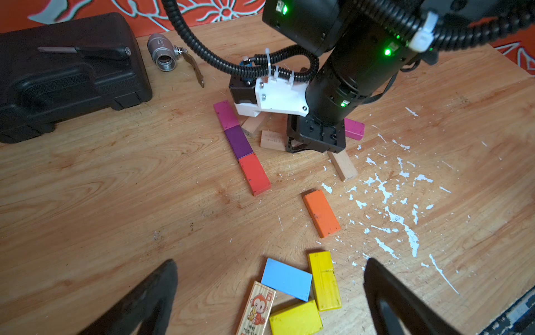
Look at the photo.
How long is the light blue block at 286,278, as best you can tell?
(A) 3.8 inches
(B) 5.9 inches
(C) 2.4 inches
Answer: (C)
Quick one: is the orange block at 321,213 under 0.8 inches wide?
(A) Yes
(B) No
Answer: (B)
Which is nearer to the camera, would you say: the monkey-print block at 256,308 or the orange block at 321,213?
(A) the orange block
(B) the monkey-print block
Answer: (B)
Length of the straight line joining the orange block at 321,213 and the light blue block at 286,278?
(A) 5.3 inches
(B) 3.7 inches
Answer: (B)
